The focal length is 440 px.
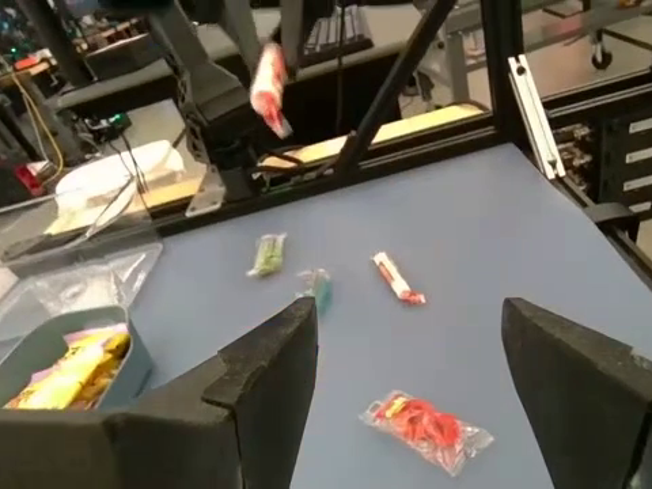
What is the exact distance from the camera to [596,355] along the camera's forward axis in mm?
69

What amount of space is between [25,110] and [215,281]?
4.507 meters

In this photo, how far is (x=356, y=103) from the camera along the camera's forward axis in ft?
2.777

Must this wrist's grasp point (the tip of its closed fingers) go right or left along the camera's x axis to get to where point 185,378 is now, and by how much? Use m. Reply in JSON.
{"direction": "left", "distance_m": 0.043}

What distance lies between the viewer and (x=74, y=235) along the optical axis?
2.245 feet

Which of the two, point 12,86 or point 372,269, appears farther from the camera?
point 12,86

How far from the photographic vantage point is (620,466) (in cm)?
6.0

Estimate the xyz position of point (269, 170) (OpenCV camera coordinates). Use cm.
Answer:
(-7.6, -10.2, 62.3)

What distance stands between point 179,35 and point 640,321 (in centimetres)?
52.4

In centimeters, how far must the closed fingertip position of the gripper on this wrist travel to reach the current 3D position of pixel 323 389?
23.9

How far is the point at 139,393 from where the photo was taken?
38.8 centimetres

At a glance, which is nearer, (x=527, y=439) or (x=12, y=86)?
(x=527, y=439)

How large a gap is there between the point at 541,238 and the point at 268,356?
37.3 cm

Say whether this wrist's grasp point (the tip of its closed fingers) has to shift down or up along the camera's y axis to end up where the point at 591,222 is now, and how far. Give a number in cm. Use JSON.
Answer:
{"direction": "up", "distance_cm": 4.1}

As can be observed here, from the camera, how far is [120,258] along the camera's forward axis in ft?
1.746

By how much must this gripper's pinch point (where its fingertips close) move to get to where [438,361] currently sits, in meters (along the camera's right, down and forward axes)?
(0.061, 0.066, 0.207)

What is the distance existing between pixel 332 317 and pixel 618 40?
3.506 metres

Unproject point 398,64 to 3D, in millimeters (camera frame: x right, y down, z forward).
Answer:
(85, -209, 505)

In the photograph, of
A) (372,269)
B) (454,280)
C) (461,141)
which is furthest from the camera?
(461,141)

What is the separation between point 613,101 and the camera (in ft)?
1.694

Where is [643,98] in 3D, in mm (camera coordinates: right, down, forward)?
(398, -184, 510)

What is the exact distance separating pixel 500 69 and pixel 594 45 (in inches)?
118.13

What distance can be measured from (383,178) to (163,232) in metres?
0.306

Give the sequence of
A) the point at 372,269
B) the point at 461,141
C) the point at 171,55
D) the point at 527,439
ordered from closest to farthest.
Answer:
the point at 527,439
the point at 372,269
the point at 171,55
the point at 461,141

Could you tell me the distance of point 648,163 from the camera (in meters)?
0.549

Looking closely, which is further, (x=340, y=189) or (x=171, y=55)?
(x=340, y=189)

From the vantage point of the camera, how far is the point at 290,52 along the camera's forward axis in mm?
221
